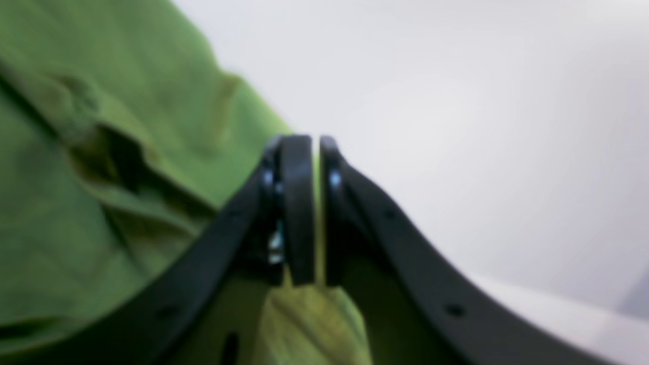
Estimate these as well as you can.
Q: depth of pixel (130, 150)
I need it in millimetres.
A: 122
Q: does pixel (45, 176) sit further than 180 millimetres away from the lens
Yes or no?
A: no
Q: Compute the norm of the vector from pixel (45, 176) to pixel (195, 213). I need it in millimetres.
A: 51
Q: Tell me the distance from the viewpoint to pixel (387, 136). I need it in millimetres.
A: 163
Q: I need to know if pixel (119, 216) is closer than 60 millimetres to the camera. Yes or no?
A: no
